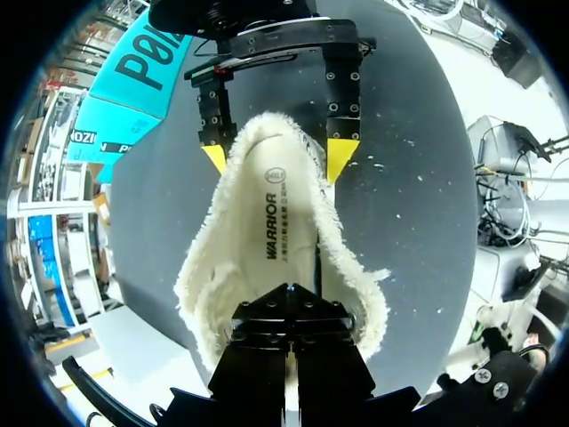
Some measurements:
What's the depth to the point at (256, 238)?
Answer: 13.2 cm.
Assess if the point at (309, 115) is at a larger distance from the camera than the point at (405, 204). Reply YES or NO.
Answer: YES.
What distance separates the insole at (280, 213) from the camera?
Answer: 13.2 cm.
For this image, determine the depth of the point at (372, 194).
Answer: 14.0 cm.
Of the shoe at (276, 266) and the point at (270, 366), which has the smaller depth?
Answer: The point at (270, 366).
Quick one: the point at (323, 173) nearer the lens than the point at (150, 99)? Reply YES or NO.
Answer: YES.
